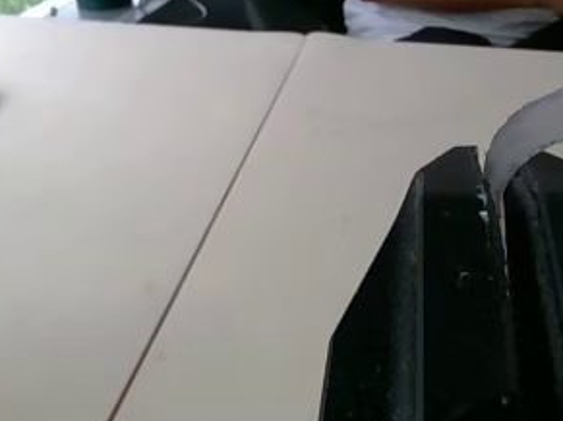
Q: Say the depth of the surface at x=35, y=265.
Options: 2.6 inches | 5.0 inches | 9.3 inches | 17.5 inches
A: 17.5 inches
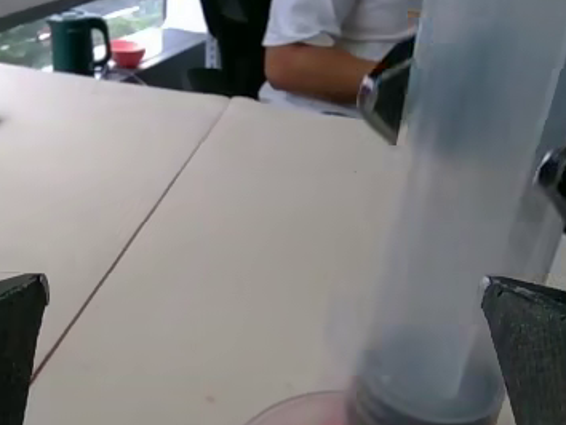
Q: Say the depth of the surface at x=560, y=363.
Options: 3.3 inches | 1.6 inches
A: 3.3 inches
